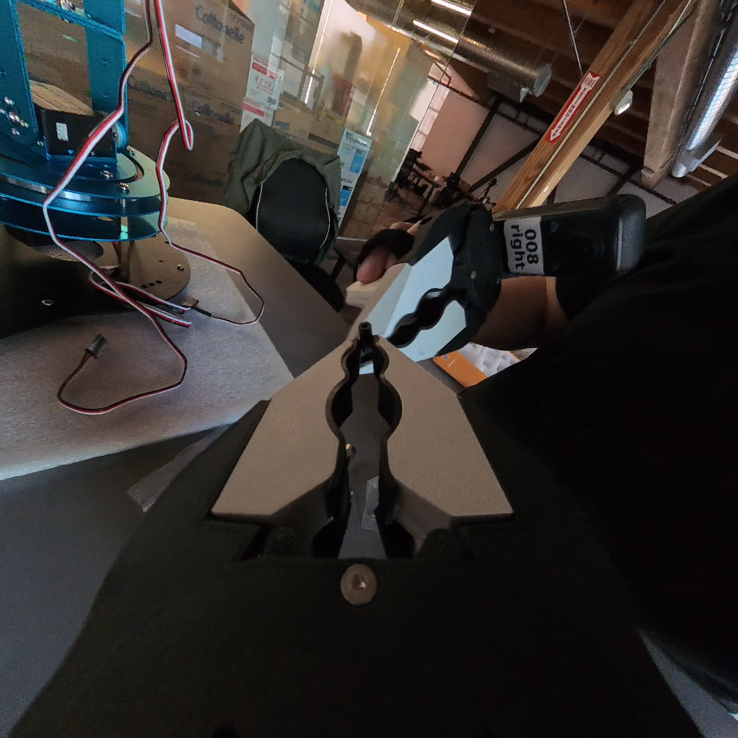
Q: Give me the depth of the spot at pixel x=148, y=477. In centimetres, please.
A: 15.7 centimetres.
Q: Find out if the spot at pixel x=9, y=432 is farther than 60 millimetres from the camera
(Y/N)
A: Y.
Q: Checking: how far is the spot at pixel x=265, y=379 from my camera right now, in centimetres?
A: 23.9 centimetres.
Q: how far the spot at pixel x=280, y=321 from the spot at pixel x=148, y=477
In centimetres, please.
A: 18.1 centimetres.
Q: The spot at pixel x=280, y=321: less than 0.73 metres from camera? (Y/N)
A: Y.
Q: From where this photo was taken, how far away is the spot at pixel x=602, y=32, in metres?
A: 3.921 metres.
